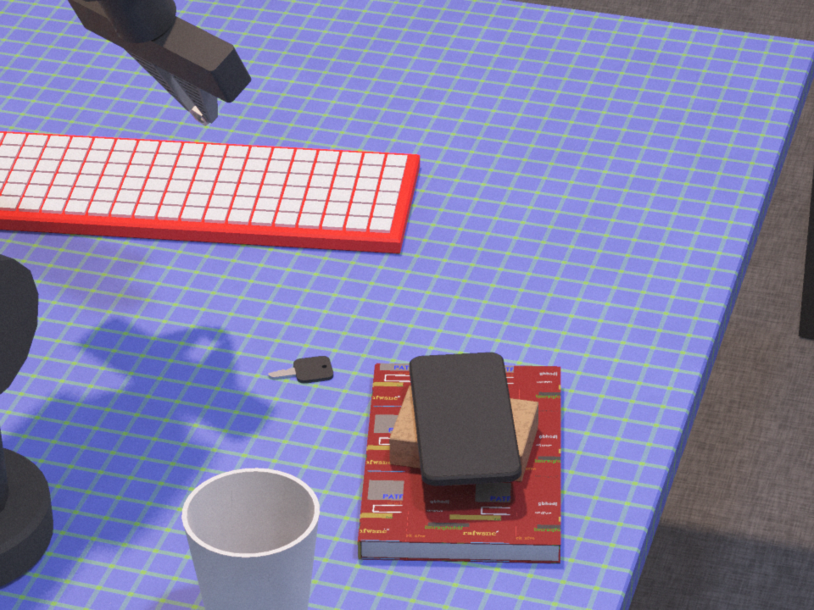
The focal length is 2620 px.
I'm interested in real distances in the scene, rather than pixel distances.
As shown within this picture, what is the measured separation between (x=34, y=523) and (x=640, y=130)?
27.85 inches

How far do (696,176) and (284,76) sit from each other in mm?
386

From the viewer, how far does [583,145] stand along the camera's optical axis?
2.203 meters

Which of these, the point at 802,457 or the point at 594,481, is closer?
the point at 594,481

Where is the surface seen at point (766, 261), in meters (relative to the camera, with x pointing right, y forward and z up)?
(0.436, 3.182, 0.053)

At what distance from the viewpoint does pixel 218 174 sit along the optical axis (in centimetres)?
214.9

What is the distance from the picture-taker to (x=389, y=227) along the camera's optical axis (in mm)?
2076

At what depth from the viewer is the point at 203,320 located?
78.96 inches

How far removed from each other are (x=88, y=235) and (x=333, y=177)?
20.5 cm

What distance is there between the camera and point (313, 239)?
2076 millimetres

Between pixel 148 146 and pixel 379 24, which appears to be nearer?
pixel 148 146

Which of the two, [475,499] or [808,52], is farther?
[808,52]

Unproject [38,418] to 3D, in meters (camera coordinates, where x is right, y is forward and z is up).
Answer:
(-0.269, 1.910, -0.083)

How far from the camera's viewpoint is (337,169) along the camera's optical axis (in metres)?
2.147

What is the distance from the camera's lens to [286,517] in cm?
170.2

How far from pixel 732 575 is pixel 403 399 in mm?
916

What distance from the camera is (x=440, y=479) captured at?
177.0 cm
